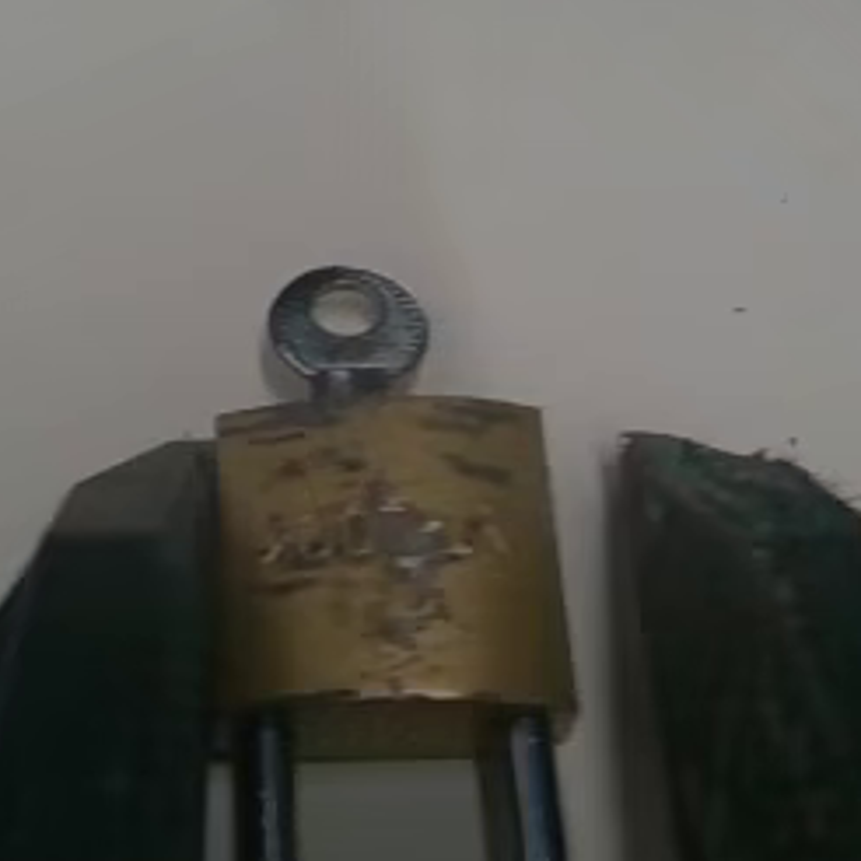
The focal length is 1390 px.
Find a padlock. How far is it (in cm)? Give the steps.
Position in the image: (393, 624)
Endpoints: (218, 649), (565, 649)
Size in the image = 565 - 218 = 347 px
Physical size ≈ 2.2 cm
Distance = focal length × physical size / size in the image = 1390 × 2.2 / 347 = 8.8 cm
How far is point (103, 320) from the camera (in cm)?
11.1
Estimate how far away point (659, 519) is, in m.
0.10
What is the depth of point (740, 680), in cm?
8.3
